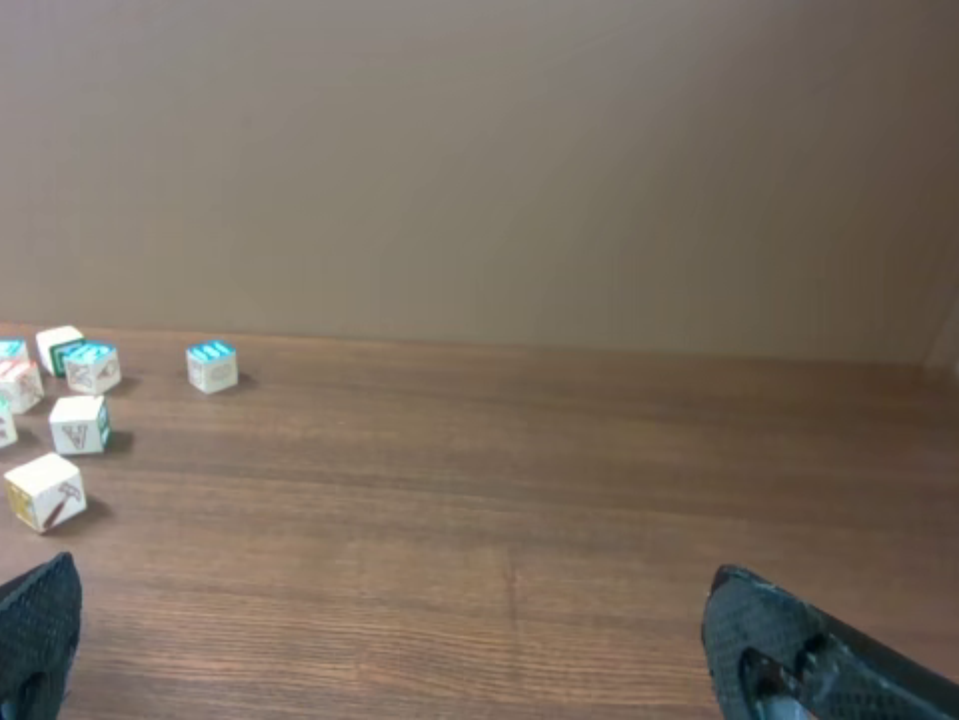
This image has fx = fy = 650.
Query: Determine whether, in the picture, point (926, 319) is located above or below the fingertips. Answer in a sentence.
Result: Point (926, 319) appears above the fingertips in the picture.
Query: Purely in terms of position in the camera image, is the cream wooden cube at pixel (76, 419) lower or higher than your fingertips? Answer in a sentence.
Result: The cream wooden cube at pixel (76, 419) is higher in the camera image.
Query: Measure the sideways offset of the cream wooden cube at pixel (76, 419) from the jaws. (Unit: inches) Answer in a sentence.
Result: The arm's lateral step to align the jaws with the cream wooden cube at pixel (76, 419) is 8 in to the left.
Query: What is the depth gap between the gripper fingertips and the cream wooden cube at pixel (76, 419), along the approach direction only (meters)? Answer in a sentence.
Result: In the pointing direction, the distance still to close between the jaws and the cream wooden cube at pixel (76, 419) is 0.30 m.
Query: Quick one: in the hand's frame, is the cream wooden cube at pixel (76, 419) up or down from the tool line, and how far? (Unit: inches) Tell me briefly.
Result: It's 6 in down.
